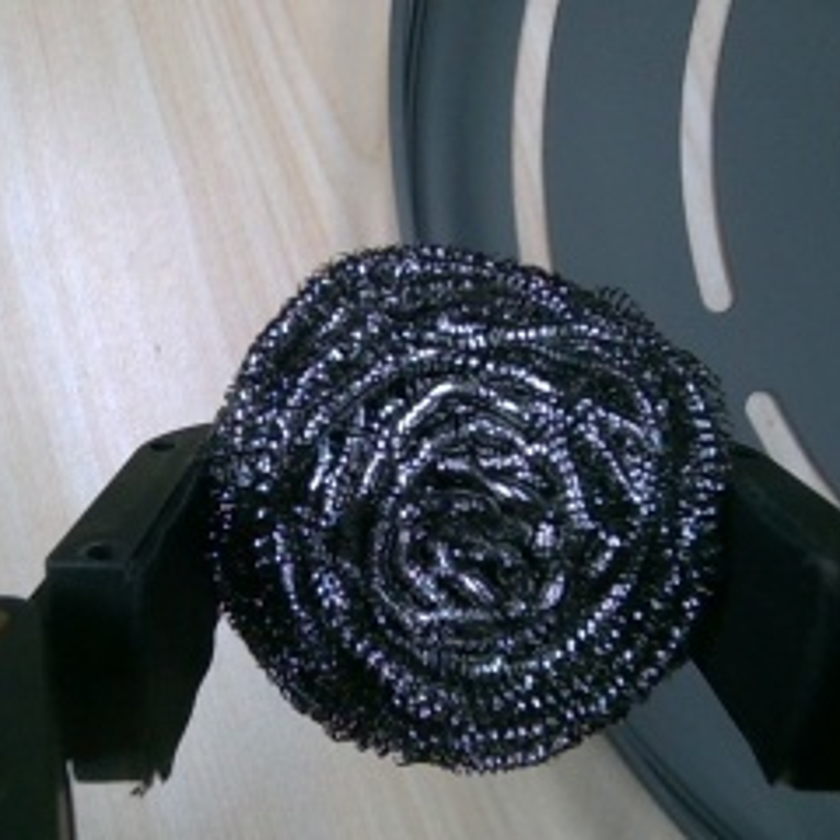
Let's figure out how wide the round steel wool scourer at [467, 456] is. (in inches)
2 inches

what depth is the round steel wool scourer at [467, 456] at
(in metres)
0.06 metres

